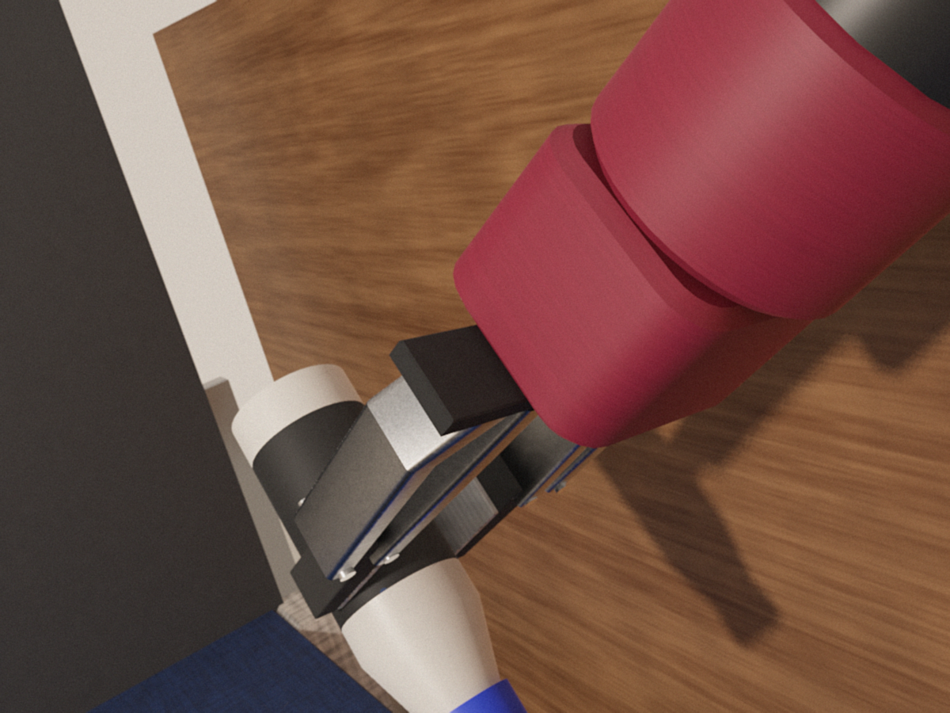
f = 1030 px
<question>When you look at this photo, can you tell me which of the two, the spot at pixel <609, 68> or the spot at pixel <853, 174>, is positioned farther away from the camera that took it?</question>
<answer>The spot at pixel <609, 68></answer>
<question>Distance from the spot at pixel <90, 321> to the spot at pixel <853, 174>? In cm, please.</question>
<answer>~71.3 cm</answer>
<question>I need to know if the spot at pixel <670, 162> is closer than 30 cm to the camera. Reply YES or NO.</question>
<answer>YES</answer>
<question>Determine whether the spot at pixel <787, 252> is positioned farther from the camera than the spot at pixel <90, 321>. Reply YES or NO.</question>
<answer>NO</answer>
